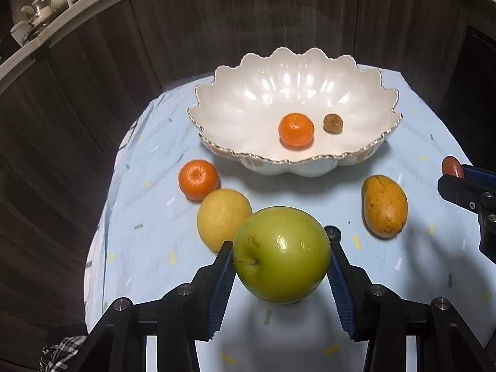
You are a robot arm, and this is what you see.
[request] If the photo were rotated 360 degrees, which side would the small brown round fruit at x=333, y=122 end up on, right or left?
[reply] right
[request] If a depth map placed the tangerine at x=296, y=129 at the distance where the green apple really is, would the mapped distance for the tangerine at x=296, y=129 be too low or too high?
[reply] too low
[request] Suppose the lens is sharp at the distance of the green apple. Is the tangerine at x=296, y=129 blurry from being in front of the focus or behind the focus?
[reply] behind the focus
